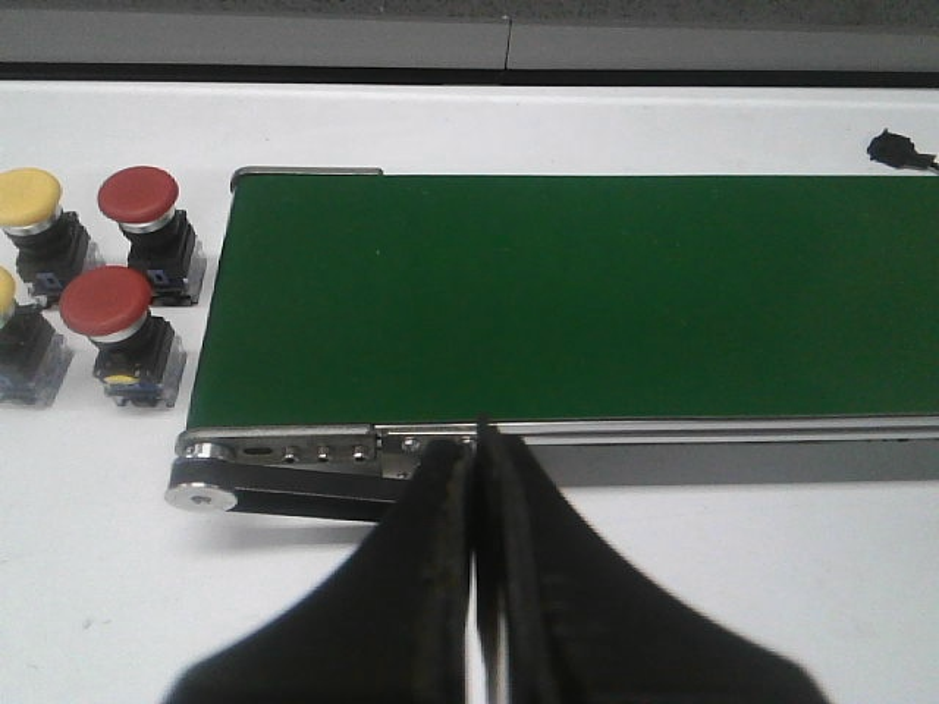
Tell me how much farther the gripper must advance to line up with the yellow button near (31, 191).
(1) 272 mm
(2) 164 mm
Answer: 1
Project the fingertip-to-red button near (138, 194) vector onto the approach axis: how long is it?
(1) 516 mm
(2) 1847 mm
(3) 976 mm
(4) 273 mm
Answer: 4
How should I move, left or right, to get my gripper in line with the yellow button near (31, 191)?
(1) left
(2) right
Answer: 1
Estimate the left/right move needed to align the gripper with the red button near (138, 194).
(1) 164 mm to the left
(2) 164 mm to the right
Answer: 1
